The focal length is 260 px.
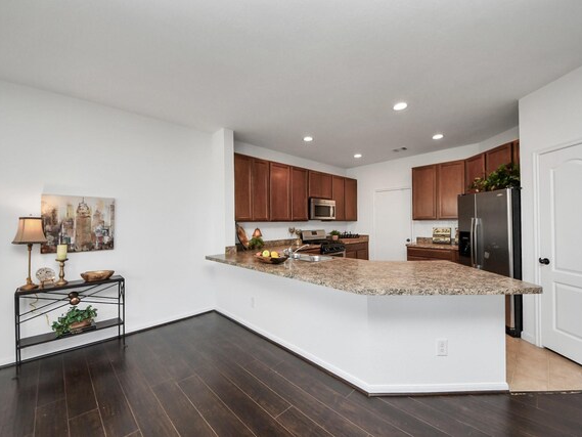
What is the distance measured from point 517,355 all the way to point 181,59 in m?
4.08

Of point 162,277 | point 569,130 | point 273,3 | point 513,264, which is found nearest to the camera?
point 273,3

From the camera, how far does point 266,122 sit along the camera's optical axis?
343 cm

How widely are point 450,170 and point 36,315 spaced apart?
18.9 ft

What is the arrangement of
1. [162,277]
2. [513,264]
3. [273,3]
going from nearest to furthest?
[273,3] → [513,264] → [162,277]

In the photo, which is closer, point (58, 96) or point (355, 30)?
point (355, 30)

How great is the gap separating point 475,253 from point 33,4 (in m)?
4.60

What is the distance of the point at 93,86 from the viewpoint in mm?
2601

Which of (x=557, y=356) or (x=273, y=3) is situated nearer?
(x=273, y=3)

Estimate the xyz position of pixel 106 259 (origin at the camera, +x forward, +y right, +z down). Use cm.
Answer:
(306, -212, 47)

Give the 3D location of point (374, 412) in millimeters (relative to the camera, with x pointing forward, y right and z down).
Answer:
(1762, 585, 1348)

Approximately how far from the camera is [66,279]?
9.33ft

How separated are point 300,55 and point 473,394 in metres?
2.94

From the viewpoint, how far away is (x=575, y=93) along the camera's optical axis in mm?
2227

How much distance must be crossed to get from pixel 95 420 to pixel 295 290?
173 centimetres

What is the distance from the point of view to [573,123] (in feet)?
7.42

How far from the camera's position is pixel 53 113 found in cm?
277

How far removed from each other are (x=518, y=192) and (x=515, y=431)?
7.69ft

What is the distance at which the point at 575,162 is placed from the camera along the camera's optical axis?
7.38 feet

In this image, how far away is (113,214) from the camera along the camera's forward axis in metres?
3.09

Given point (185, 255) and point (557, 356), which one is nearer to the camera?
point (557, 356)

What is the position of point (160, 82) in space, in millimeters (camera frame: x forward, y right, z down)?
(2497, -1238, -1292)

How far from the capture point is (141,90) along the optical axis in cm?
266
